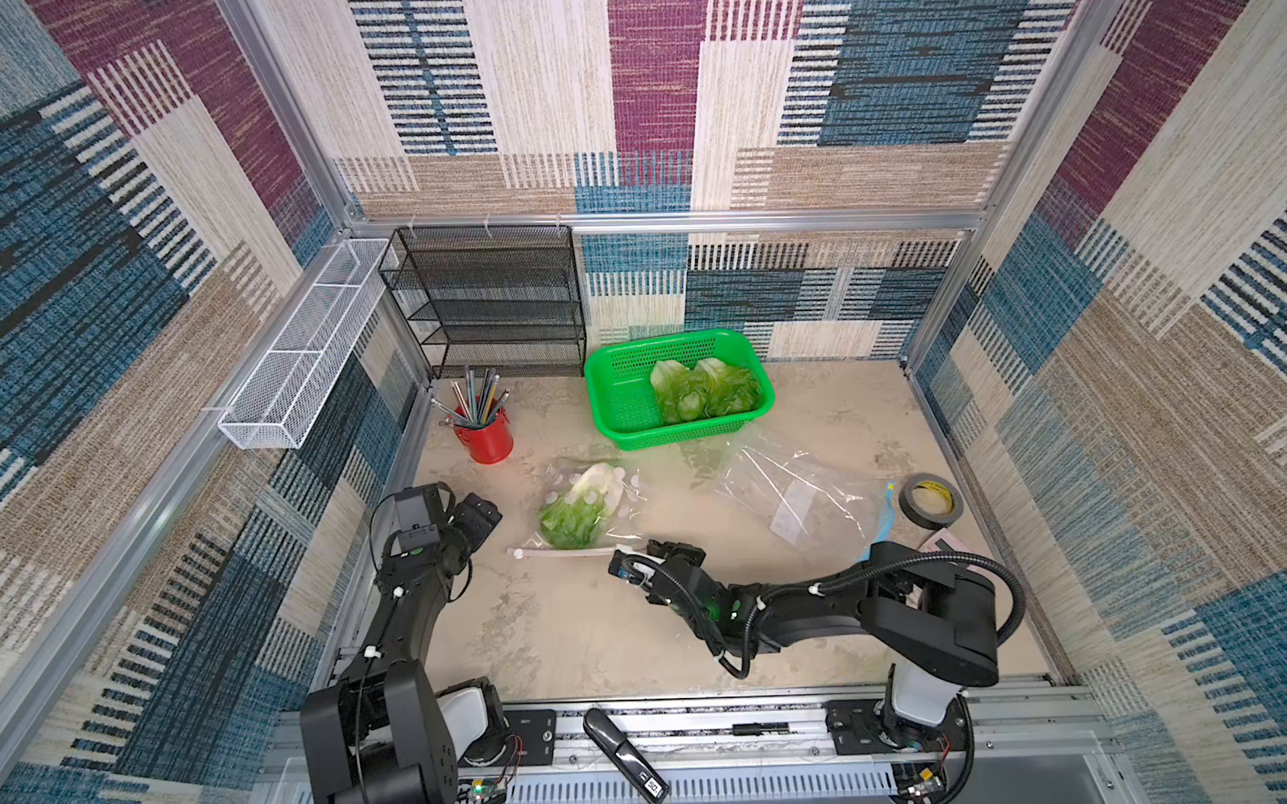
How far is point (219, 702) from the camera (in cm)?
66.9
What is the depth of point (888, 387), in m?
1.199
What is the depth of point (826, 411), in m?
1.148
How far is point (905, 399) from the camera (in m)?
1.167
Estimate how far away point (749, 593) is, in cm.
68.6
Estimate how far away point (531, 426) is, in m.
1.140
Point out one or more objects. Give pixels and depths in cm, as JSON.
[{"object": "chinese cabbage left in bag", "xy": [678, 393], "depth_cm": 103.4}, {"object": "chinese cabbage right in bag", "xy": [726, 389], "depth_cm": 104.5}, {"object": "black wire shelf rack", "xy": [482, 301], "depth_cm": 111.1}, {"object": "red pencil cup", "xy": [486, 443], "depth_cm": 107.5}, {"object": "black tape roll", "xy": [930, 522], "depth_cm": 95.0}, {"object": "green plastic basket", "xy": [680, 388], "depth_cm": 103.8}]
